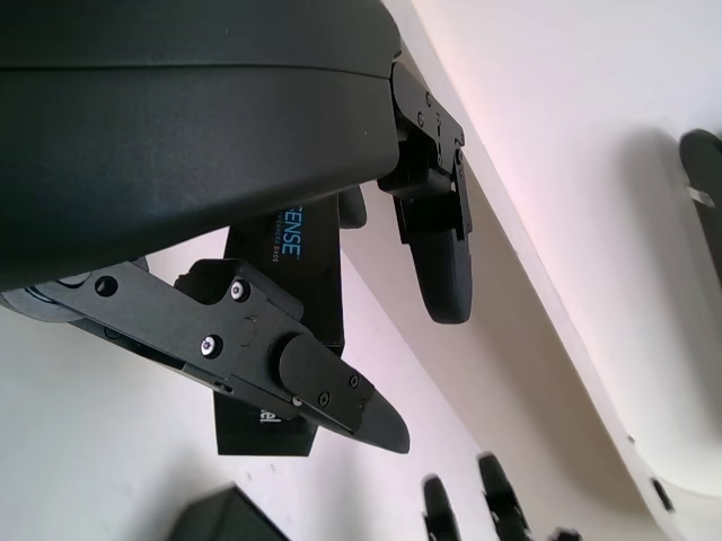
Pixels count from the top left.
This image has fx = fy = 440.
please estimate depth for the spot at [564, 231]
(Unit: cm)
58.7 centimetres
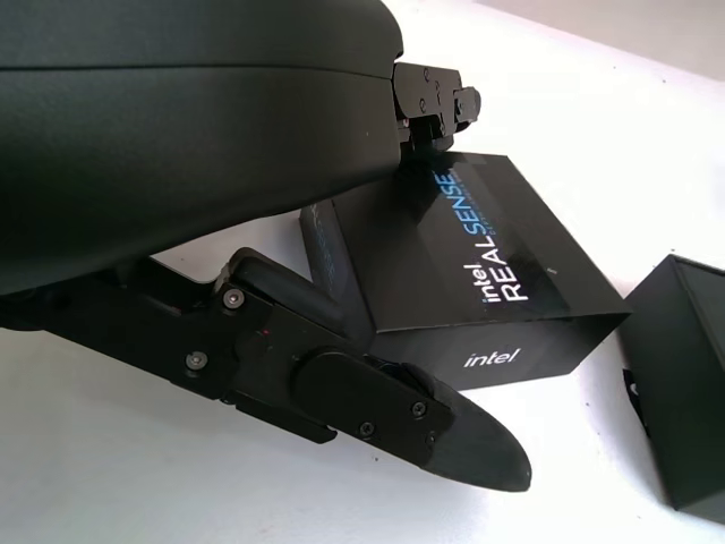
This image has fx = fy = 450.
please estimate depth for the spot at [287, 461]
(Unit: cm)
12.4 centimetres
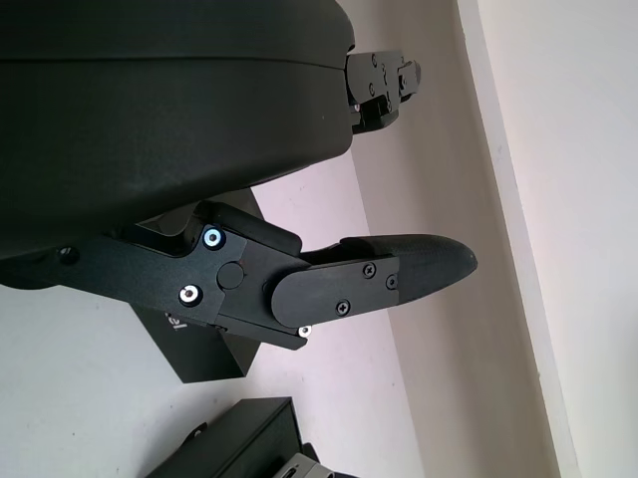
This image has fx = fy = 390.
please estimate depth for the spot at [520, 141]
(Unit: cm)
51.9 centimetres
